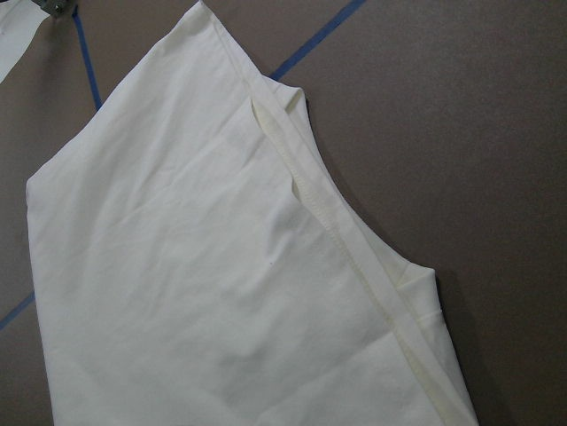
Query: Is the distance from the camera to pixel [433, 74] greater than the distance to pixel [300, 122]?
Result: nope
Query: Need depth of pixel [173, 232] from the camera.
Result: 13.7 inches
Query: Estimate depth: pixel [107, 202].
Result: 16.0 inches
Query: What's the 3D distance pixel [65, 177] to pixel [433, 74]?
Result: 15.9 inches
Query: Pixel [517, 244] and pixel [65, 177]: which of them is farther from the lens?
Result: pixel [65, 177]
